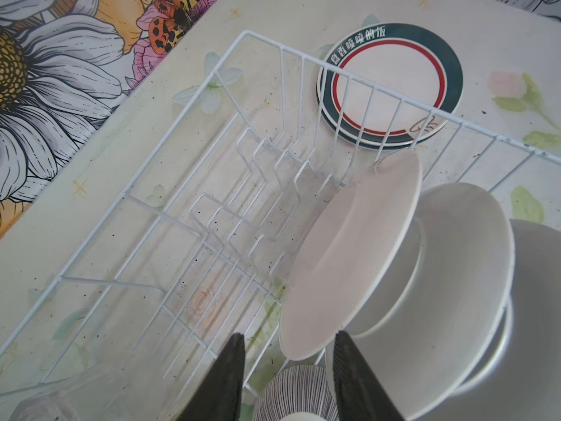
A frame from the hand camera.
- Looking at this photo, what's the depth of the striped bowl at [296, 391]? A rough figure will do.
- Roughly 21 cm from the viewpoint.
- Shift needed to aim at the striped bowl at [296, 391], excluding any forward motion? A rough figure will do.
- 1 cm to the right and 13 cm down should do it.
